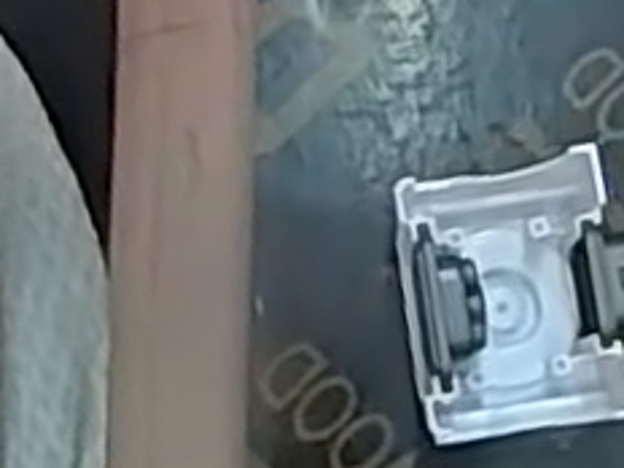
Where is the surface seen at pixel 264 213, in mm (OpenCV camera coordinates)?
(-11, -5, 375)

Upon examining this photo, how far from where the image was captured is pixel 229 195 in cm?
36.7

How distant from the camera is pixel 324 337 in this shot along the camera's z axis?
370 millimetres

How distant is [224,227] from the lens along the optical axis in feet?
1.203

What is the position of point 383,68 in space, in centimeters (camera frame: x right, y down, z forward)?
(1.7, -3.9, 37.9)

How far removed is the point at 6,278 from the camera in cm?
46.6

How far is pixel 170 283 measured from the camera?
36.6 centimetres

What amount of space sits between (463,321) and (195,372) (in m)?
0.063

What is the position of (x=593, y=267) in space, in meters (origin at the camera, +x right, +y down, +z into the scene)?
(0.060, 0.007, 0.343)

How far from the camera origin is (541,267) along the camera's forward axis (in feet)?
1.190

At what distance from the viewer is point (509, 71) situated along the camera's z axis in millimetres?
379

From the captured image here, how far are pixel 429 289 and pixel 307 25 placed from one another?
0.077 metres

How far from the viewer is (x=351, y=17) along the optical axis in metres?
0.380

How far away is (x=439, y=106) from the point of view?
378mm
